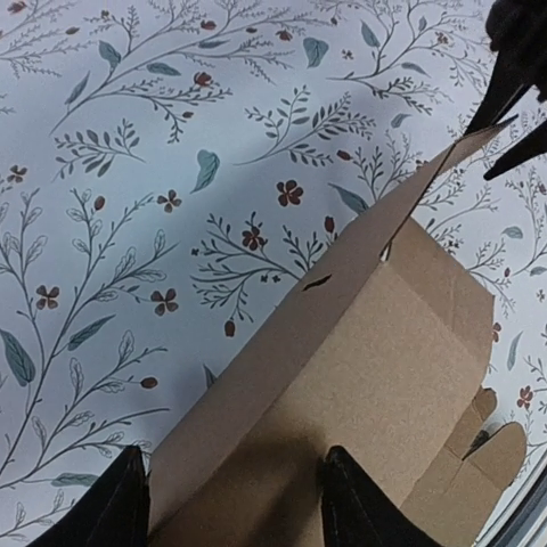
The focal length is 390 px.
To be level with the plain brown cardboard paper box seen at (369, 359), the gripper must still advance 0.02 m.
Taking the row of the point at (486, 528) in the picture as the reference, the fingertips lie above it.
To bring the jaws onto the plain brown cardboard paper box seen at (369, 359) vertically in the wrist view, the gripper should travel 0.02 m up.
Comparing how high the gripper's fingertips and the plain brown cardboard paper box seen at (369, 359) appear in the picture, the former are lower.
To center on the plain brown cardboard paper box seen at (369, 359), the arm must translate right.
